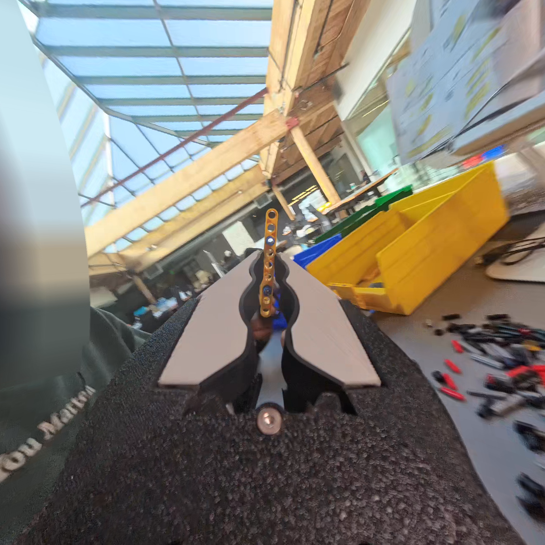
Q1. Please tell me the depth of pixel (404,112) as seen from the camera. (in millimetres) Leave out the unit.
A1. 335

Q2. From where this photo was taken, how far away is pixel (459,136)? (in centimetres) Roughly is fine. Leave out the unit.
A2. 25

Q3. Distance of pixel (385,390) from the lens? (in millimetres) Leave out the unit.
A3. 62

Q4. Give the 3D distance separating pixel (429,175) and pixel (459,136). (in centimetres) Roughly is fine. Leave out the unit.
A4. 589

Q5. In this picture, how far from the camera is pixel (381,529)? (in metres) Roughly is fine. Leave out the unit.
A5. 0.04

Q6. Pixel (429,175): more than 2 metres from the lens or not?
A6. Yes.

